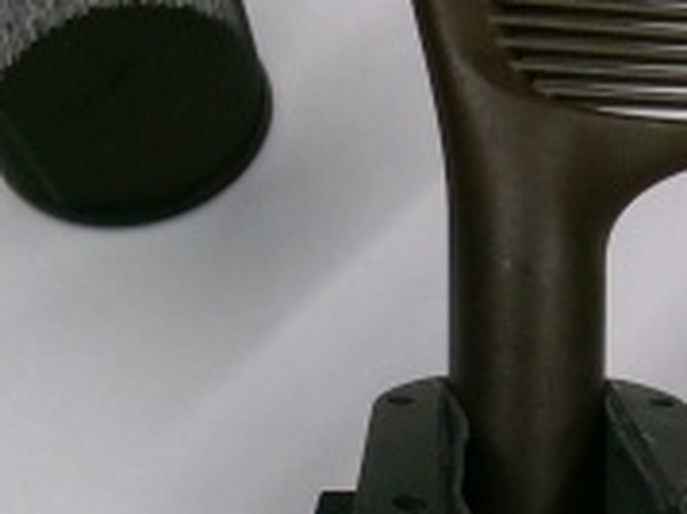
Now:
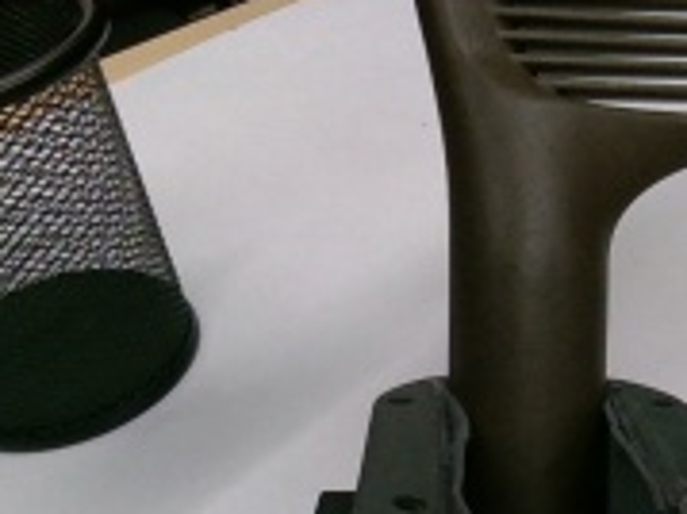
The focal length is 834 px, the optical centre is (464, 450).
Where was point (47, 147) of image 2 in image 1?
out of view
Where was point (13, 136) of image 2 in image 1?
out of view
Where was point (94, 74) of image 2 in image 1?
out of view
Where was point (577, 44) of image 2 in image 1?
on the gripper
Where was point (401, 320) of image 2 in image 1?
hidden
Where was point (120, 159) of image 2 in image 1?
out of view
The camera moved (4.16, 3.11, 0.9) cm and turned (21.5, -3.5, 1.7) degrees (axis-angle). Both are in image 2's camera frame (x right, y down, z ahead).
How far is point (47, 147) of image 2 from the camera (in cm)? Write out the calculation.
Same point in image 1: out of view, so can't triangulate
Estimated depth ≈ 19.0 cm
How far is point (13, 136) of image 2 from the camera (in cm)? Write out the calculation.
Same point in image 1: out of view, so can't triangulate
Estimated depth ≈ 18.2 cm
